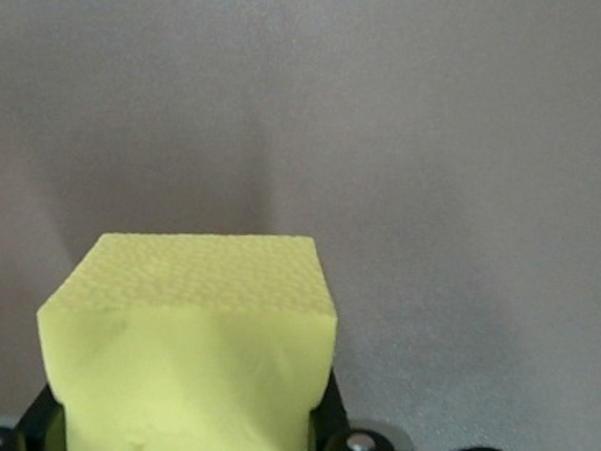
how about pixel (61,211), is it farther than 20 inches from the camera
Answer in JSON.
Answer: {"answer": false}
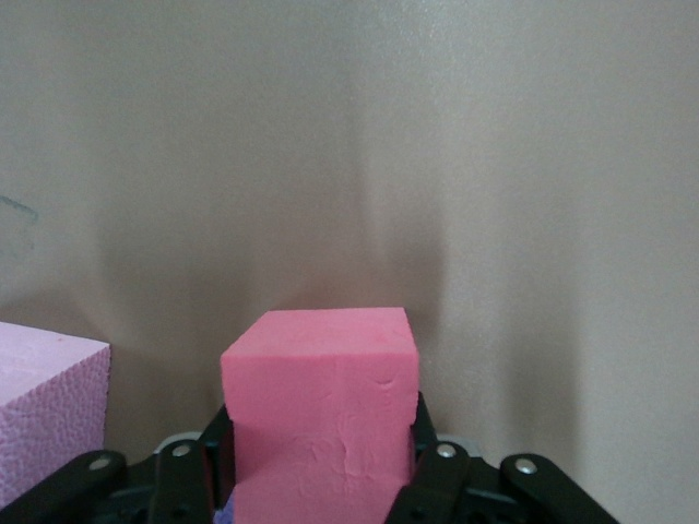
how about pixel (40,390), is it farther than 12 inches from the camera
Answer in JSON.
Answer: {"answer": false}
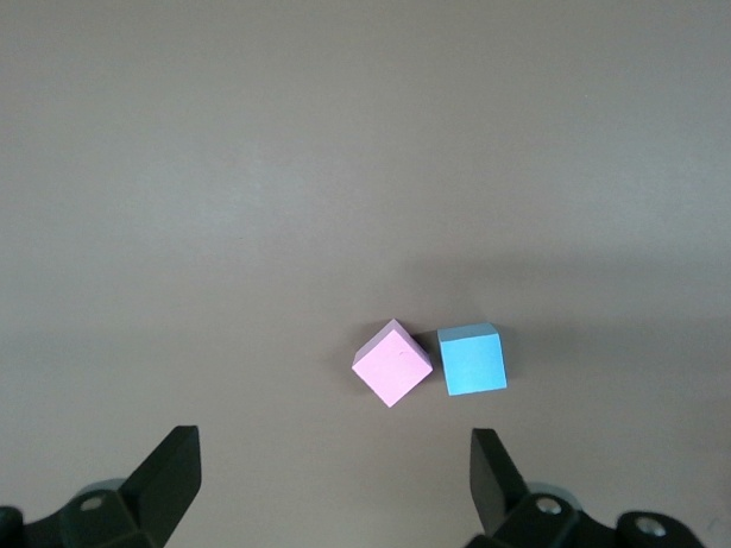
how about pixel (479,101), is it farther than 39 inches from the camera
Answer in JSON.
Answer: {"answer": false}
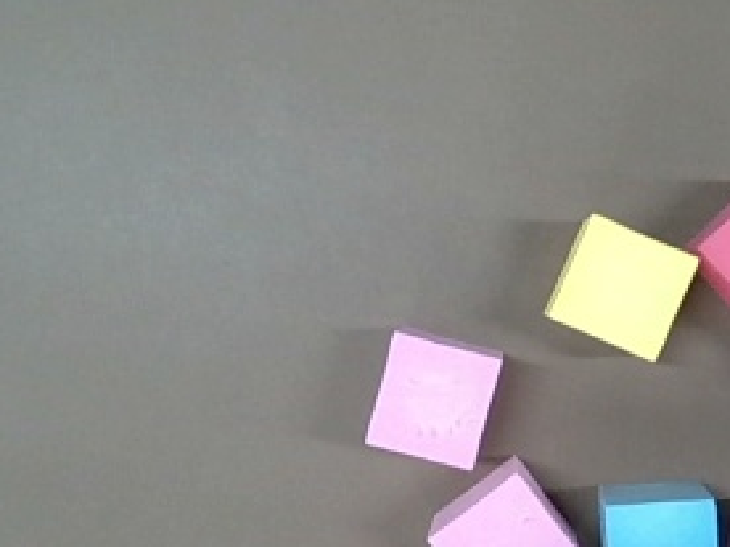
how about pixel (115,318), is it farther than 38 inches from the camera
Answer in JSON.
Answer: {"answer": false}
